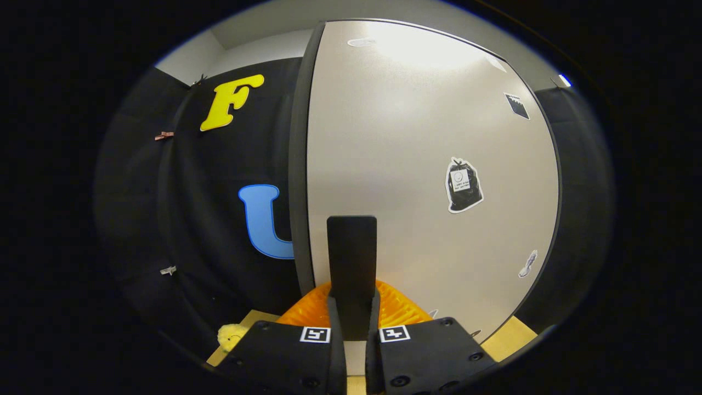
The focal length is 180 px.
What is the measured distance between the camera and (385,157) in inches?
5.70

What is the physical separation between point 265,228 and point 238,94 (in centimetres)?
68.5

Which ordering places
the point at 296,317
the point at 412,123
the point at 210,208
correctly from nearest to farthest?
1. the point at 296,317
2. the point at 412,123
3. the point at 210,208

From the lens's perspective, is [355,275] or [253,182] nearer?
[355,275]

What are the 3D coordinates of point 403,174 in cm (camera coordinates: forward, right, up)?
(14.7, 4.2, 2.9)

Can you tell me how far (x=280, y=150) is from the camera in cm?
57.0

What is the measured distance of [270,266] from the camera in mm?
591

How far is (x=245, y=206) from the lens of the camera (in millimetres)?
551

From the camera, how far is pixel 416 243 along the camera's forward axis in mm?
153

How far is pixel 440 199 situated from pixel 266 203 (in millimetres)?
549

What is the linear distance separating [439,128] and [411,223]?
107mm

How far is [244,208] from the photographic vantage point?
56.0 centimetres

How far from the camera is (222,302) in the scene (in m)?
0.550

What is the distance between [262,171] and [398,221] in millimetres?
570

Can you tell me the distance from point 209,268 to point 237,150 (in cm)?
58.3

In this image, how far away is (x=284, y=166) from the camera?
575 millimetres

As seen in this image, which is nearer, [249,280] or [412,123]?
[412,123]

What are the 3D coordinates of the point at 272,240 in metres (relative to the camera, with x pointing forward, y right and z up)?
(0.564, -0.282, -0.140)

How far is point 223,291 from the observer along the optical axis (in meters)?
0.553

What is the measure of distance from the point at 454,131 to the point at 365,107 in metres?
0.091

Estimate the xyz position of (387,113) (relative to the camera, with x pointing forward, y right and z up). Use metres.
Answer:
(0.141, 0.029, 0.094)

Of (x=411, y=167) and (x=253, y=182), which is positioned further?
(x=253, y=182)

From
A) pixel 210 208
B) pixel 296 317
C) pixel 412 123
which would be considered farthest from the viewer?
pixel 210 208
